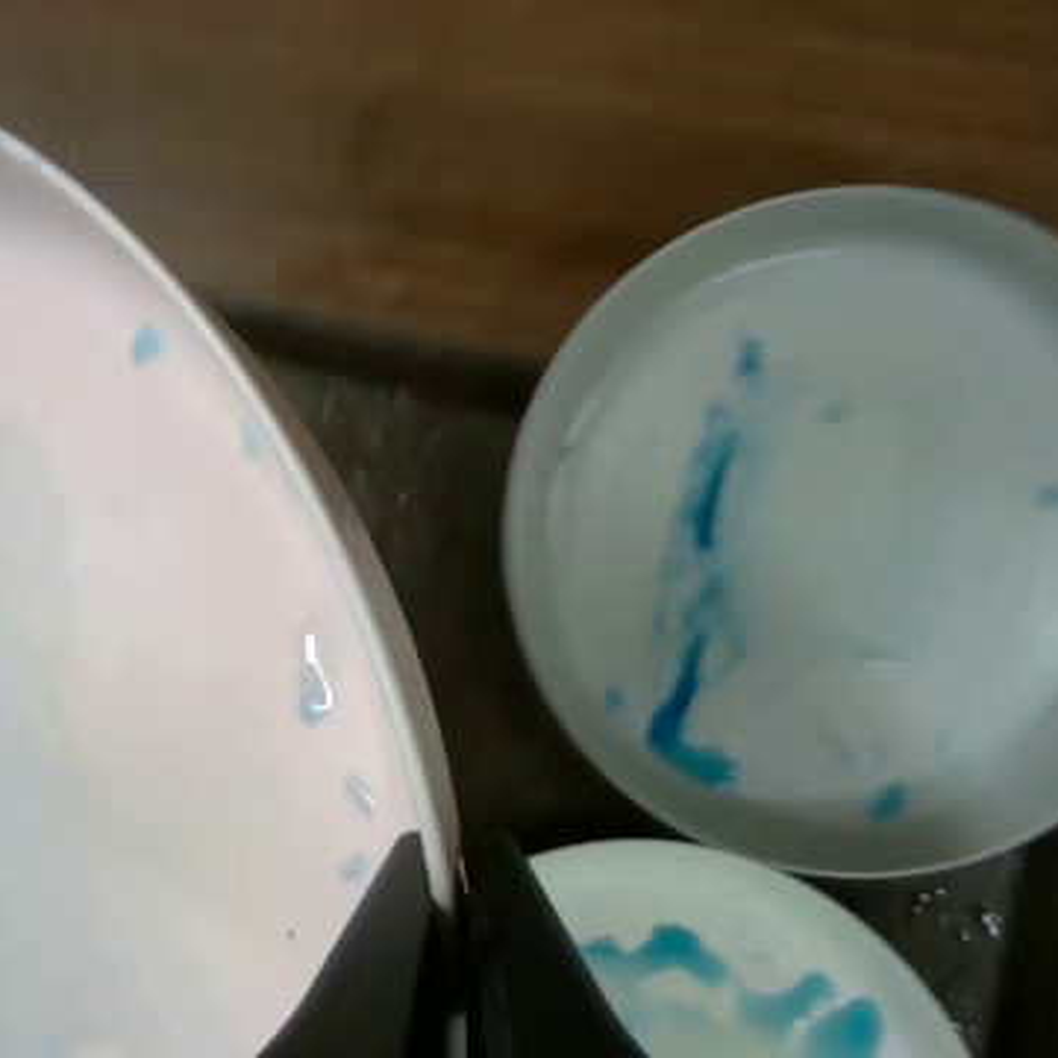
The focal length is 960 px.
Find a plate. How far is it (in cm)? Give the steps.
Location: (865, 512)
Edge pixels: (866, 189), (866, 874)
Span in the image = 874 - 189 = 685 px
Real span ≈ 19.3 cm
Distance from the camera = focal length · real span / span in the image = 960 · 19.3 / 685 = 27.0 cm
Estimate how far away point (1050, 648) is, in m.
0.27
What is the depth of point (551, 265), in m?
0.30
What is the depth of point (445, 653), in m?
0.29
